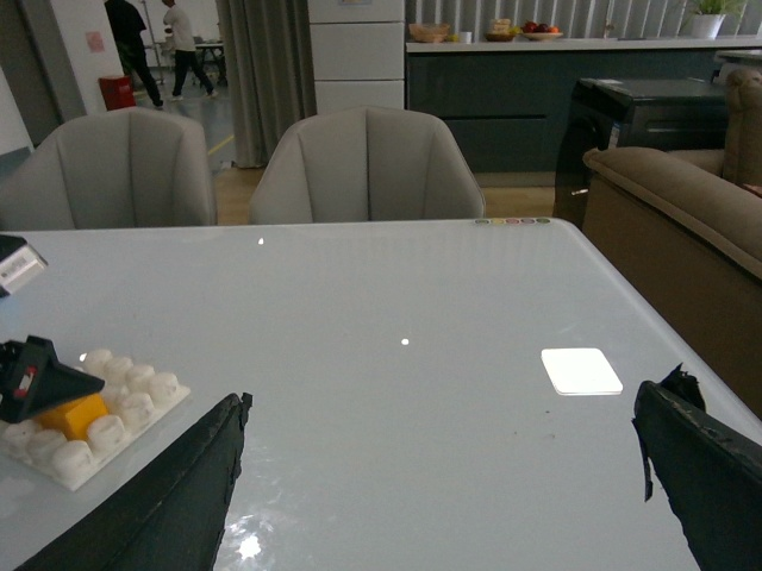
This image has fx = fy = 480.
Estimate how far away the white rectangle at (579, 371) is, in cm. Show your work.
Real size ≈ 7.2 cm
Edge pixels: (547, 371), (613, 371)
Apparent size = 613 − 547 = 66 px
Distance = focal length × real size ÷ apparent size = 480 × 7.2 ÷ 66 = 52.4 cm
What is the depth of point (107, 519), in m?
0.07
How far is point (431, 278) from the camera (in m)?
0.70
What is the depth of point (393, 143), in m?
0.99
